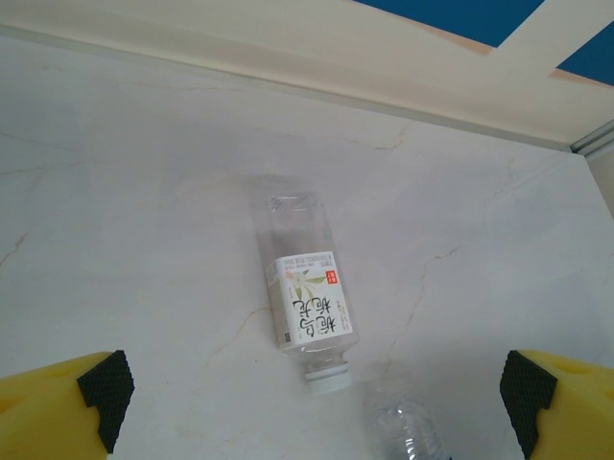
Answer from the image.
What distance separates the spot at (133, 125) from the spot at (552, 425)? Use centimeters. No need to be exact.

About 43 cm.

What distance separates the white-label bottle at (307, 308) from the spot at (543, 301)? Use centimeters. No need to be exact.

About 39 cm.

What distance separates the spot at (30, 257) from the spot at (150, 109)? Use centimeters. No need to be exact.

About 20 cm.

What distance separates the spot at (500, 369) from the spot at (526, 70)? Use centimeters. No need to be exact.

About 44 cm.

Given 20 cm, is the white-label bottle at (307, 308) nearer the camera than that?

nope

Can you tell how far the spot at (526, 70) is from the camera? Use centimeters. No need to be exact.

Maybe 56 cm.

